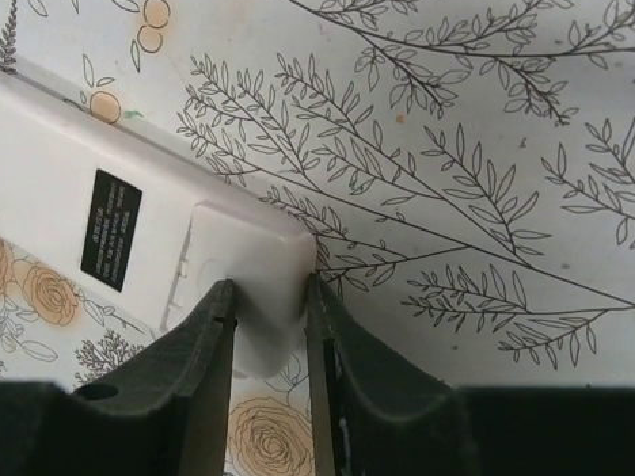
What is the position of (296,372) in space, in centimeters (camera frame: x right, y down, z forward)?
(-0.7, 4.3, 17.1)

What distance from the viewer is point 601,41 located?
0.117 metres

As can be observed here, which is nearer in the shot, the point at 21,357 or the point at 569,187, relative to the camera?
the point at 569,187

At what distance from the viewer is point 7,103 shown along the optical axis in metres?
0.160

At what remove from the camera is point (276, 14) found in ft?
0.458

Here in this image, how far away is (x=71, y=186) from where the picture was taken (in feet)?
0.521

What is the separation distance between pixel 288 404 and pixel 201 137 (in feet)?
0.297

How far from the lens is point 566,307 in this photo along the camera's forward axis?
0.136 metres

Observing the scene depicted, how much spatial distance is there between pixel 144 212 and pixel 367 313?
7.1 cm

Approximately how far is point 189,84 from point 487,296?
4.05 inches

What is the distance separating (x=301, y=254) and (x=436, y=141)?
0.045m

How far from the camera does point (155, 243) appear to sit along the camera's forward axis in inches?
6.03

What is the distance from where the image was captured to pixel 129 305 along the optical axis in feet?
0.539

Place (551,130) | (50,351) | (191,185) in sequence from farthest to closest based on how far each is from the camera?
(50,351)
(191,185)
(551,130)

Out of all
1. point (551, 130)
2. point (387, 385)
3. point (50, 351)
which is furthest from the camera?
point (50, 351)

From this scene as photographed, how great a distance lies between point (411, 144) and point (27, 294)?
16.5 centimetres

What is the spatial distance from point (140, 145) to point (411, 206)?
3.22 inches

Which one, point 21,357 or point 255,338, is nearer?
point 255,338

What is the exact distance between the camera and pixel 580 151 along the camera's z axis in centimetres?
12.5

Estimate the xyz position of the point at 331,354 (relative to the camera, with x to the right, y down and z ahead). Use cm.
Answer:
(0.2, 2.1, 9.5)

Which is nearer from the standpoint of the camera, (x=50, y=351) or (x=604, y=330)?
(x=604, y=330)

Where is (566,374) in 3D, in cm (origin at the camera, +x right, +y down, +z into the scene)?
(6.3, 3.5, 14.1)

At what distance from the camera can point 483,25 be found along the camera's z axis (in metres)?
0.124
